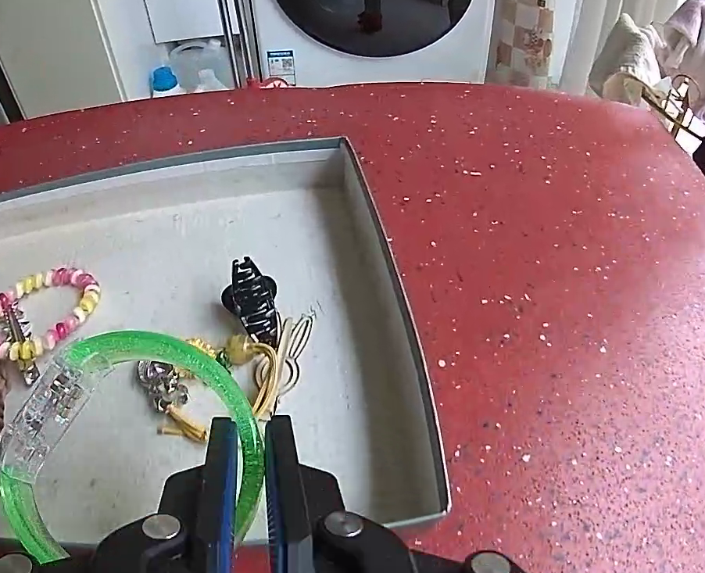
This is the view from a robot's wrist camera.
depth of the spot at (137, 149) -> 13.0 inches
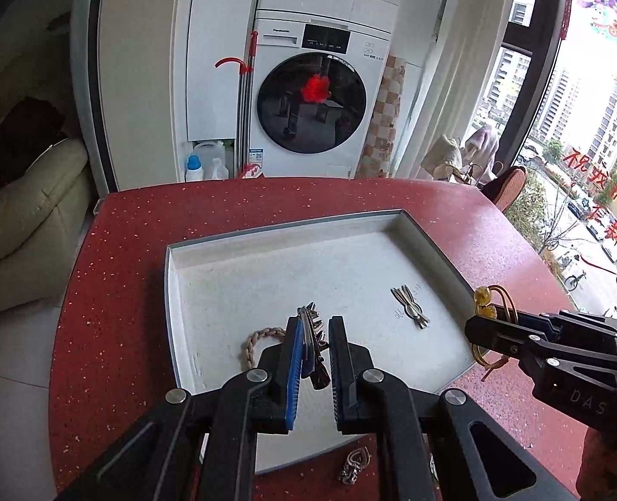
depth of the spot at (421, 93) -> 49.2 inches
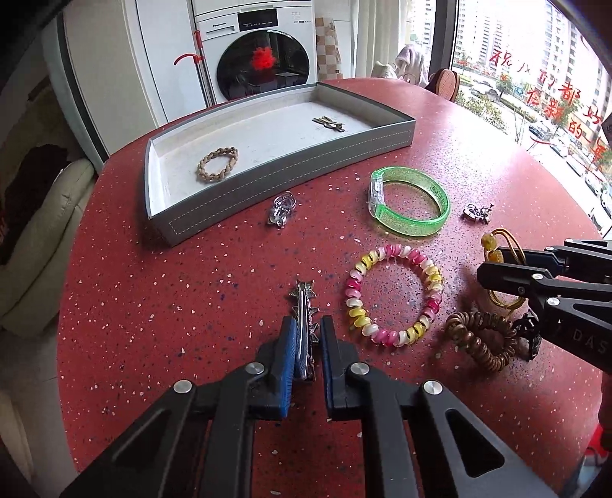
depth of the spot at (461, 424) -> 1.9 inches
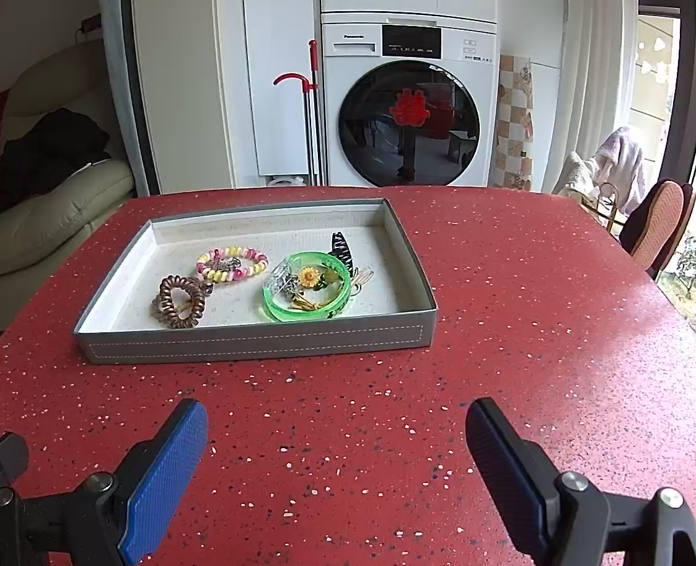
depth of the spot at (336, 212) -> 17.6 inches
